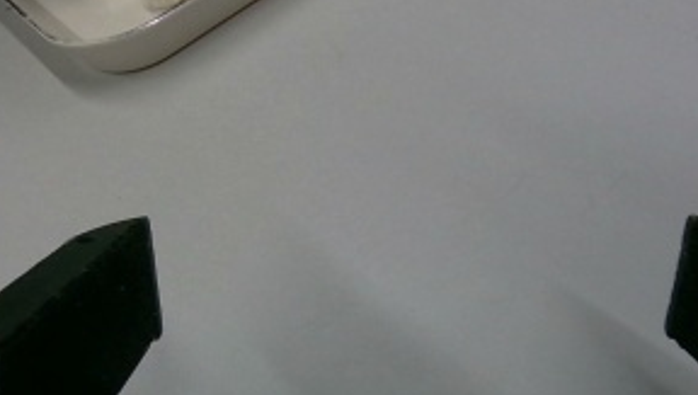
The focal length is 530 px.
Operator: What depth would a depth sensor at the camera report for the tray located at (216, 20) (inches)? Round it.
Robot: 8 inches
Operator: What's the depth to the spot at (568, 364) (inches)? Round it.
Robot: 4 inches
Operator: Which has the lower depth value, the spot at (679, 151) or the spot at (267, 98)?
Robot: The spot at (679, 151)
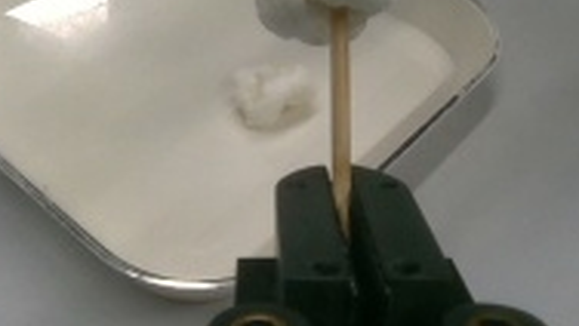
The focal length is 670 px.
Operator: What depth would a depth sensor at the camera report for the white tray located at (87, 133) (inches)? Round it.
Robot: 7 inches
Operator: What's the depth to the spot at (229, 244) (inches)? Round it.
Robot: 7 inches
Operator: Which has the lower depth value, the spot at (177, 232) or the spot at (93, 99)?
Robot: The spot at (177, 232)
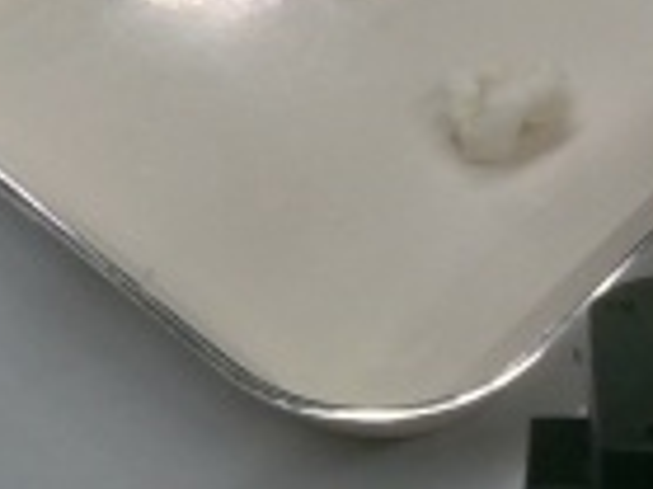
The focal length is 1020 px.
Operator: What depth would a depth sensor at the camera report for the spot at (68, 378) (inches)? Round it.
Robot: 7 inches
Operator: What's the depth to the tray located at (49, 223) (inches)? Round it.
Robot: 6 inches
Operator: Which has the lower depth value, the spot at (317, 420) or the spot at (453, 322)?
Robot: The spot at (317, 420)
